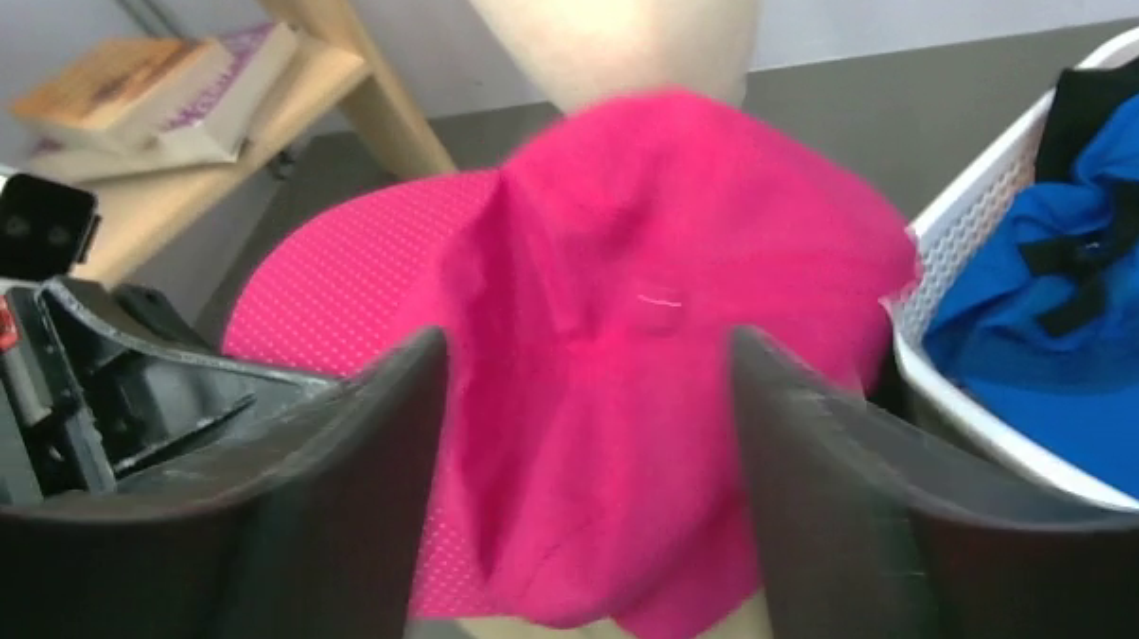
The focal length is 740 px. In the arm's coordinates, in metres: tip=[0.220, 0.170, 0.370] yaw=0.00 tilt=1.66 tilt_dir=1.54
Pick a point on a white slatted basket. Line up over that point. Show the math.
White slatted basket: at (975, 207)
Spot straight below the gripper: (752, 615)
Gap right in the picture ≈ 0.166 m
Gap up in the picture ≈ 0.270 m
Picture right, in the arm's axes = (cos(yaw), sin(yaw)) = (cos(0.00), sin(0.00)) = (1.000, 0.000)
Picture up, in the arm's axes = (-sin(yaw), cos(yaw)) = (0.000, 1.000)
Move = gap right × picture right + gap up × picture up = 0.166 × (1.000, 0.000) + 0.270 × (0.000, 1.000) = (0.166, 0.270) m
Goal = tip + move = (0.220, 0.170) + (0.166, 0.270) = (0.386, 0.440) m
Distance to move = √(0.166² + 0.270²) = 0.317 m
Lined up to begin with (within 0.02 m)? 0.317 ≥ 0.02, so no
